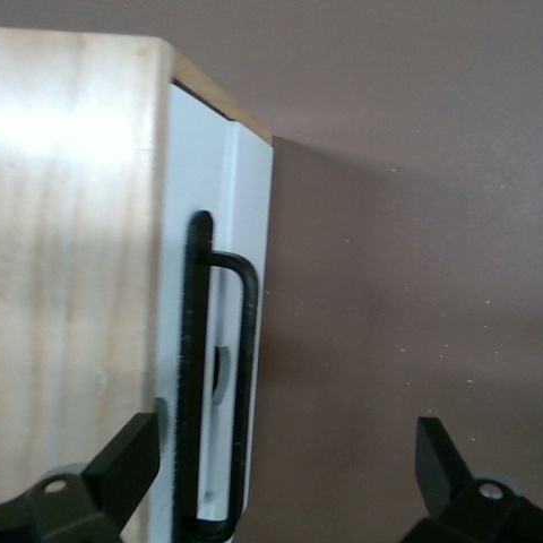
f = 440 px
the handle located at <247, 341> left-right relation to gripper:
left
fingertip approach offset of the handle located at <247, 341>:
6 centimetres
